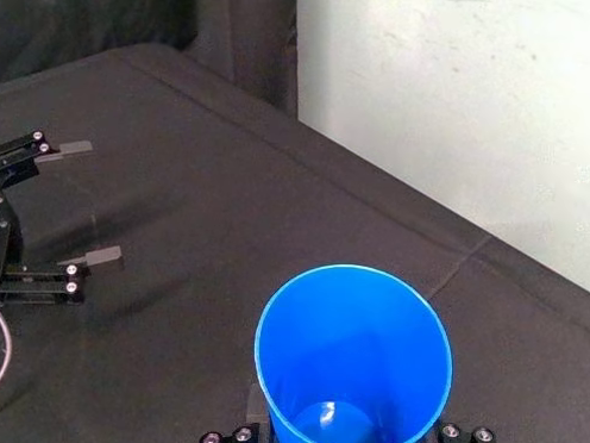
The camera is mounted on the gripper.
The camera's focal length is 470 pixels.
Who's farther from the camera here, the spot at (406, 138) or the spot at (340, 438)?
Answer: The spot at (406, 138)
Measure how far the spot at (560, 103) and the spot at (240, 406) are from each other.
Answer: Roughly 20.8 inches
Work out how far the spot at (406, 138) is from the spot at (539, 412).
Answer: Roughly 22.8 inches
What depth would a depth sensor at the camera report for the spot at (295, 66)?
Answer: Roughly 31.7 inches
In terms of distance from the camera, does the spot at (73, 70) exceed the spot at (240, 406)? (Y/N)
Answer: Y
Can you see whether the spot at (560, 103) or the spot at (539, 412) is farther from the camera?
Answer: The spot at (560, 103)
